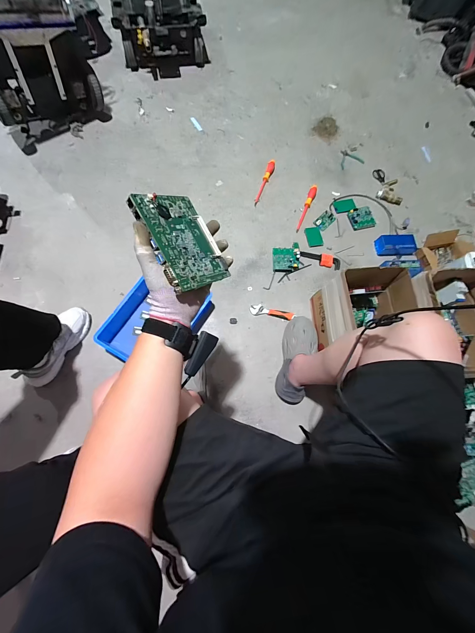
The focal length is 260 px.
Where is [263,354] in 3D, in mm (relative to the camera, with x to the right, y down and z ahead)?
(97, 141, 945)

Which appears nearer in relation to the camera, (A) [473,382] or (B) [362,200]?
(A) [473,382]

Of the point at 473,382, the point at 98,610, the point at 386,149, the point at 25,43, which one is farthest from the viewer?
the point at 386,149

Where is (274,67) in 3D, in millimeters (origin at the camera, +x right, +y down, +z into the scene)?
(197, -1333, 1369)

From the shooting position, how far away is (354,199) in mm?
1138

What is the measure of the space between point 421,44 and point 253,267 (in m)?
1.640

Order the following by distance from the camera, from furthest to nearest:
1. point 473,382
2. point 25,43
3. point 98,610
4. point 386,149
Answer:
point 386,149
point 25,43
point 473,382
point 98,610

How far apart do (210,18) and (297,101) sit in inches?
26.94

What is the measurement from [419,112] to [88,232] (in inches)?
64.61

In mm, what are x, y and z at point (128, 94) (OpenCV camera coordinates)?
(-539, -1097, 1263)

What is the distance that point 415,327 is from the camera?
1.544 feet

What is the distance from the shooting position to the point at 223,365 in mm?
932

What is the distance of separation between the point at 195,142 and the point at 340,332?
110.0 cm

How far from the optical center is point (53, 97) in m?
1.101

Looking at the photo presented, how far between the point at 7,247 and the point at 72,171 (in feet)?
1.385

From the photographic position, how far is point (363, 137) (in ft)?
4.112

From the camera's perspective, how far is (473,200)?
44.72 inches

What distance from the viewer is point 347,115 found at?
1.275 metres

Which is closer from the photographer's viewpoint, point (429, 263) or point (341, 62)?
point (429, 263)

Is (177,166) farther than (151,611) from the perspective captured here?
Yes

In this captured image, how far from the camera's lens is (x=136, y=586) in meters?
0.222

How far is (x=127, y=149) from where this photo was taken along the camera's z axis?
45.71 inches

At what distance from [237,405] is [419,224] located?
110.8 cm
